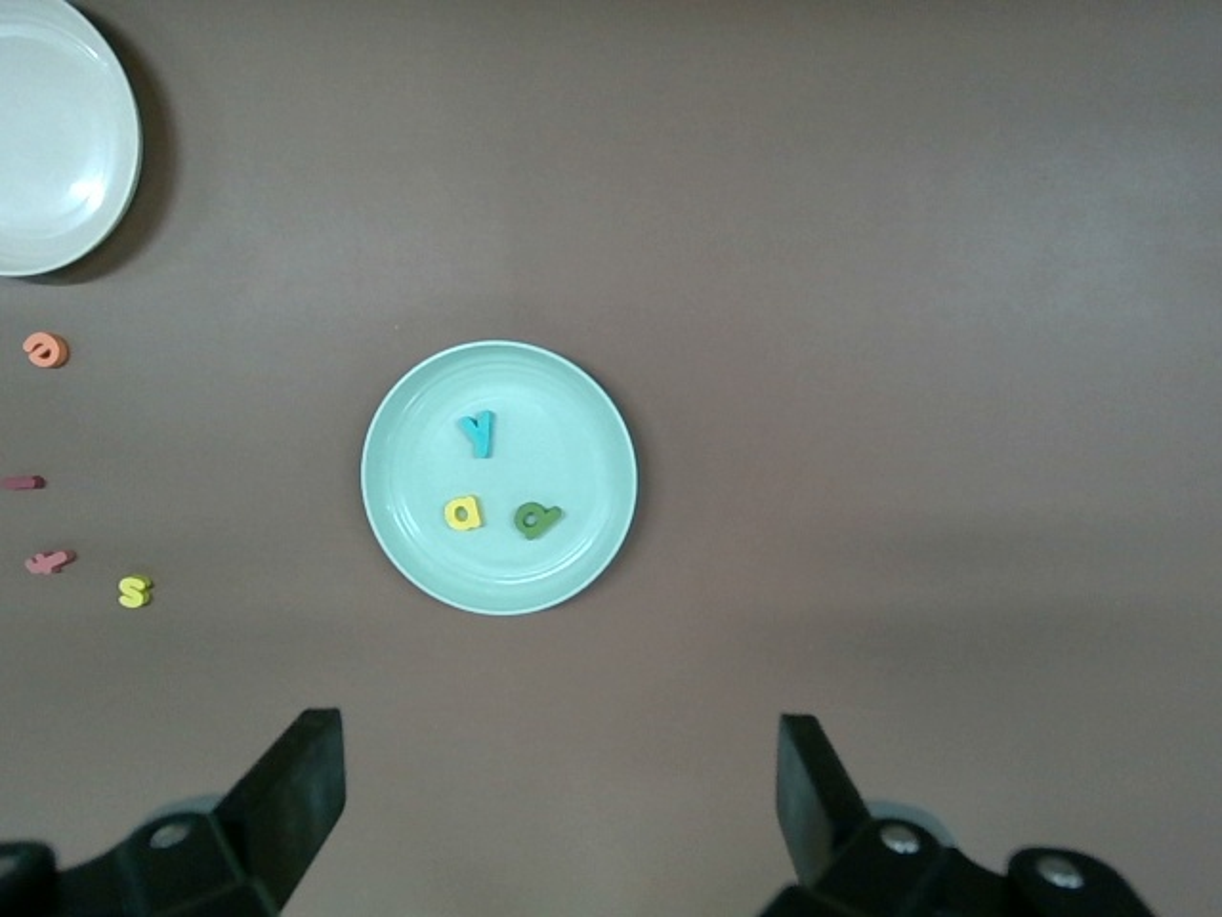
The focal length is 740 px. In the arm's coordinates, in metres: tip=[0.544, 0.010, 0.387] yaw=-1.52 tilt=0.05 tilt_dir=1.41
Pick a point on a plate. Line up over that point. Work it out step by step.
Plate: at (562, 453)
Going straight down, the gripper lands at: (620, 489)
Error right in the picture ≈ -0.043 m
Error up in the picture ≈ 0.025 m
Picture right, in the arm's axes = (cos(yaw), sin(yaw)) = (cos(-1.52), sin(-1.52)) = (0.051, -0.999)
Picture up, in the arm's axes = (-sin(yaw), cos(yaw)) = (0.999, 0.051)
Move = error right · picture right + error up · picture up = -0.043 · (0.051, -0.999) + 0.025 · (0.999, 0.051) = (0.023, 0.044) m
New position = tip + move = (0.544, 0.010) + (0.023, 0.044) = (0.567, 0.054) m
Length of the move = √(0.023² + 0.044²) = 0.050 m
Lined up already (within 0.02 m)? 0.050 ≥ 0.02, so no
